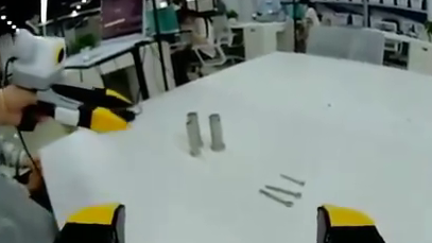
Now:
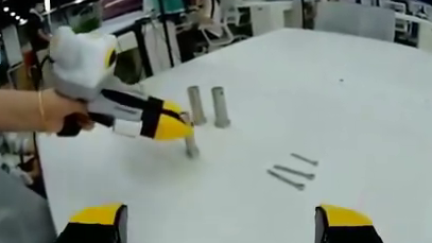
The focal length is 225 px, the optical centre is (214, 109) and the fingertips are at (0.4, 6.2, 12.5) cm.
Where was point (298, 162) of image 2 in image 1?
[287, 182]
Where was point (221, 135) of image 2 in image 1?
[216, 158]
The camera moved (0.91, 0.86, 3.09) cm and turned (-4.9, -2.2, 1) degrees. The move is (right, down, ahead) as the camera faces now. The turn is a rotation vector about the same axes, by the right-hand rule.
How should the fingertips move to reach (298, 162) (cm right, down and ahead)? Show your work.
Match in image 1: (287, 182)
Lens distortion: small
Without the rotation = (287, 182) rotated by (4.9, 2.2, -1) degrees = (296, 161)
Disparity in x = 296 - 298 = -2 px, too small to triangulate
Depth: about 26.6 cm
Right of the camera: about 10.7 cm
Down from the camera: about 6.7 cm
From the fingertips = (right, down, depth) - fingertips = (10.7, 6.7, 26.6) - (0.4, 6.2, 12.5) = (10.3, 0.5, 14.1) cm
If I closed now, would that point be between the fingertips? no
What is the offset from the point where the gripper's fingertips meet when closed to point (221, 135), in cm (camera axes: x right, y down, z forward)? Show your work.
Match in image 1: (216, 158)
Lens distortion: small
Without the rotation = (216, 158) rotated by (4.9, 2.2, -1) degrees = (225, 138)
Disparity in x = 225 - 221 = 4 px, too small to triangulate
Depth: about 34.5 cm
Right of the camera = (x - centre x) * depth / focal length = (221 - 214) * 34.5 / 225 = 1.1 cm
Down from the camera = (y - centre y) * depth / focal length = (135 - 109) * 34.5 / 225 = 4.0 cm
From the fingertips = (right, down, depth) - fingertips = (1.1, 4.0, 34.5) - (0.4, 6.2, 12.5) = (0.7, -2.2, 22.0) cm
If I closed now, would that point be between the fingertips? no
